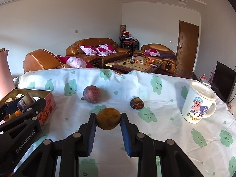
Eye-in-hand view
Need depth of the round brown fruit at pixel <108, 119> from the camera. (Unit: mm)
106 mm

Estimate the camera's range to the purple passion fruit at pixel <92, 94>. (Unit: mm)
262 mm

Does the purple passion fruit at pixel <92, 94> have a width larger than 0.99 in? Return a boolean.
true

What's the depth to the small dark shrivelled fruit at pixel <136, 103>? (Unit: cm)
25.9 cm

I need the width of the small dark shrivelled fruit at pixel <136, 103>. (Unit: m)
0.038 m

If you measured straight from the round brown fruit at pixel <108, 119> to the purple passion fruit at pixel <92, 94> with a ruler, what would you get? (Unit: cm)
16.3 cm

